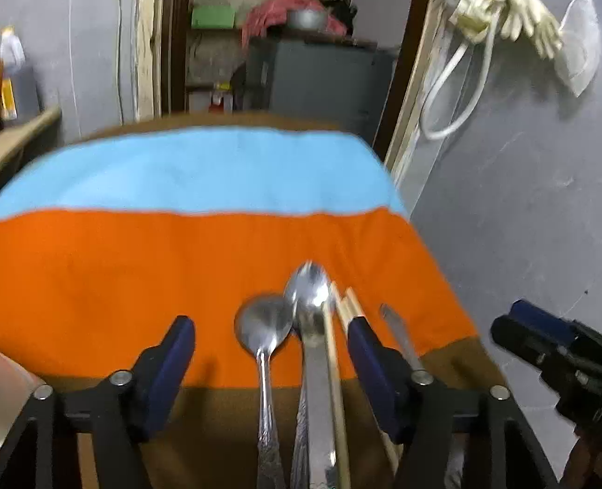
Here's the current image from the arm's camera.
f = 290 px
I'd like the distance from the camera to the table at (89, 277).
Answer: 16.8 centimeters
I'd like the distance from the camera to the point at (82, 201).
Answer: 21.1 centimeters
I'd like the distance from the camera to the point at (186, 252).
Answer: 21.0 centimeters
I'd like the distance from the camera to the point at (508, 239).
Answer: 58.1 centimeters
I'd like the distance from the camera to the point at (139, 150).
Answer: 28.6 centimeters
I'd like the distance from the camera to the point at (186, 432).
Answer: 11.9 centimeters
